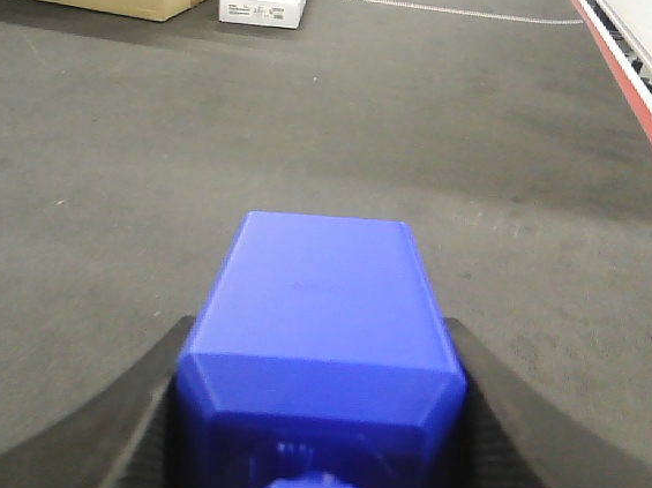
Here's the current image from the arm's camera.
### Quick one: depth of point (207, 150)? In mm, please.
About 640 millimeters.

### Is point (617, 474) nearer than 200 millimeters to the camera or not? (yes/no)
Yes.

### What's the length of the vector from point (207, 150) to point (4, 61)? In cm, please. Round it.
About 38 centimeters.

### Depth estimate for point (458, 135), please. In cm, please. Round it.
About 72 centimeters.

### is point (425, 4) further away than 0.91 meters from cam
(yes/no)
Yes.

